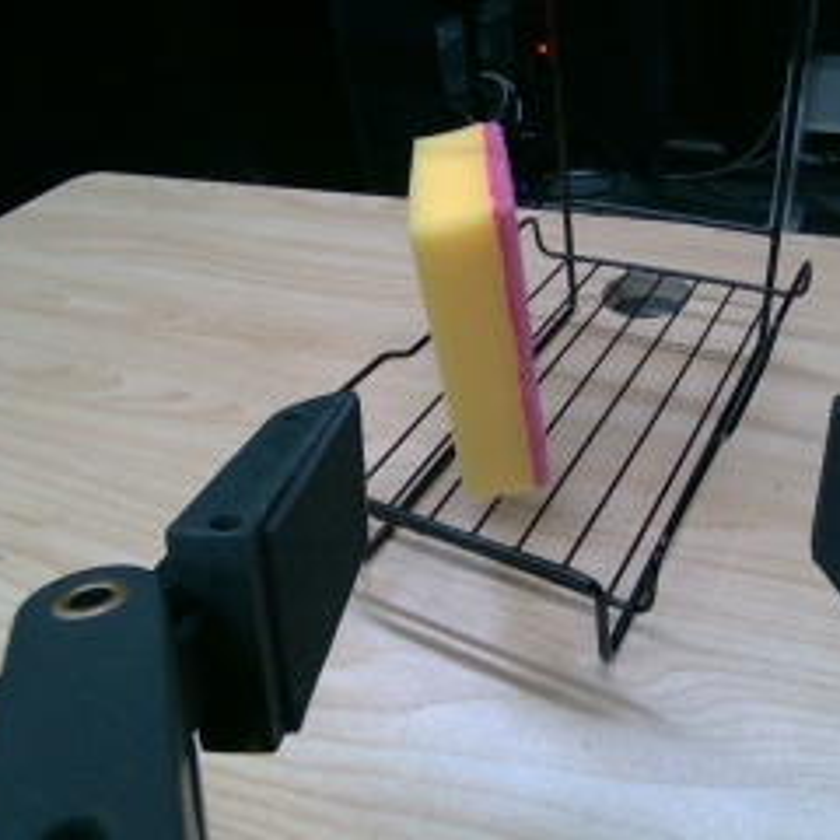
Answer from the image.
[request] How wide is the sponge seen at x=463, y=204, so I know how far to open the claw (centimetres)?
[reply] Probably around 2.8 centimetres.
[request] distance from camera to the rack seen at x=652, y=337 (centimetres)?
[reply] That's 39.6 centimetres.
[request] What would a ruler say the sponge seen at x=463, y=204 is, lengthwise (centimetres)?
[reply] I'd guess 12.2 centimetres.
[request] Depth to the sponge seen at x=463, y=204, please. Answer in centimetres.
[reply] 20.8 centimetres, roughly.
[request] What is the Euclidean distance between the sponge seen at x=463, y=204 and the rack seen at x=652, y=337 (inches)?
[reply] They're about 8.1 inches apart.
